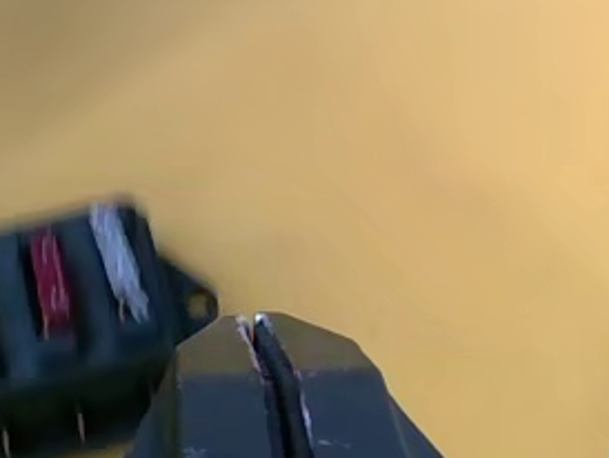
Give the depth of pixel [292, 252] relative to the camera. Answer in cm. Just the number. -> 19.9
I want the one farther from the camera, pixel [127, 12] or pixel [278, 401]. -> pixel [127, 12]
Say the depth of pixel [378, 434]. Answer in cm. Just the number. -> 7.0
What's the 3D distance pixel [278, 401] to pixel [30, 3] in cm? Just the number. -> 18.4
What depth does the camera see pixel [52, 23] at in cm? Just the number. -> 22.5
